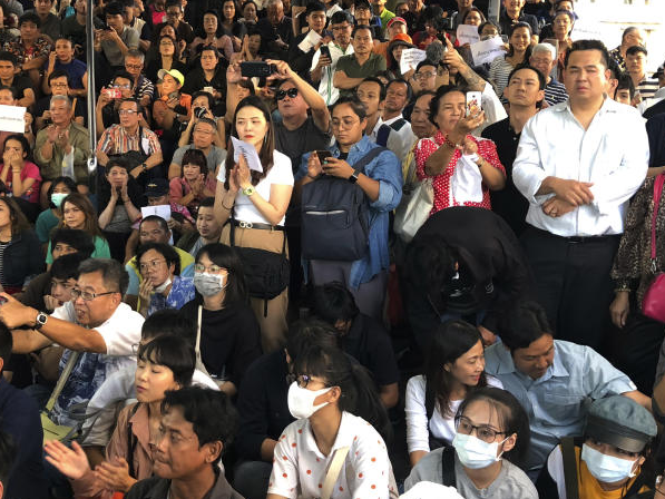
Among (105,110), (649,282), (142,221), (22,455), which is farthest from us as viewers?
(105,110)

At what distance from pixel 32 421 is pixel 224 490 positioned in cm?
107

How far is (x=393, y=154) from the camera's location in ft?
18.3

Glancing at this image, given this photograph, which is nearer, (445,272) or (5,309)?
(5,309)

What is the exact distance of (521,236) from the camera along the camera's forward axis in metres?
5.29

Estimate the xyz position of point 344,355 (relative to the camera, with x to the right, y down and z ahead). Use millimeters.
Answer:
(47, 414, 3854)

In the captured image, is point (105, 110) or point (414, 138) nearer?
point (414, 138)

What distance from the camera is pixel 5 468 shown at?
2835 millimetres

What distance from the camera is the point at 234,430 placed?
3.29 m

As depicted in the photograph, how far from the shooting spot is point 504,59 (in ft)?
26.8

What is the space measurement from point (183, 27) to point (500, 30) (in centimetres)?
349

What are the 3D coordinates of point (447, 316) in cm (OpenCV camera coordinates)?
(58, 34, 506)

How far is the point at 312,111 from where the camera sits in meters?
6.34

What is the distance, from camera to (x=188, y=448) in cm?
308

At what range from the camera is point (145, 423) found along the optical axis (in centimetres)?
391

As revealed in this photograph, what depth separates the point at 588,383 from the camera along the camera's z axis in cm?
447

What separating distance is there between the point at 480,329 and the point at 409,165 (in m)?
1.33

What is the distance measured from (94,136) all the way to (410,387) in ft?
13.1

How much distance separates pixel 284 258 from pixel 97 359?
4.06 feet

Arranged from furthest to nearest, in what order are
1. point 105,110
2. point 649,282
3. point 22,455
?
point 105,110 → point 649,282 → point 22,455

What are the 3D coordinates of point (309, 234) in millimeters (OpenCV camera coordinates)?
(-128, -81, 5405)

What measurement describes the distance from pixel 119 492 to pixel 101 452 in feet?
1.42

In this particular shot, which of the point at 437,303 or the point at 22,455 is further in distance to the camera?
the point at 437,303
